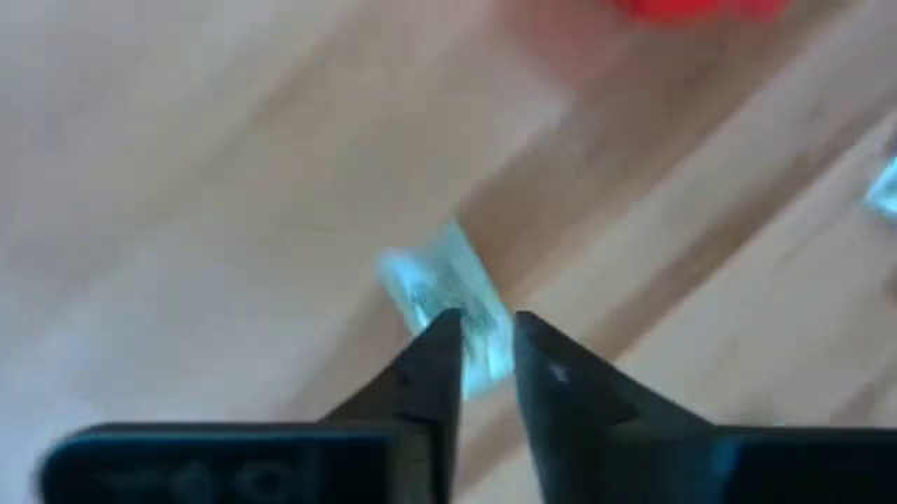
Which way must you shift to be aligned with the bill located at (449,297): left or right?
Left.
If I'm looking through this camera, how far away is the bill located at (449,297)? Report lengths in centimetres.
Around 16.6cm.
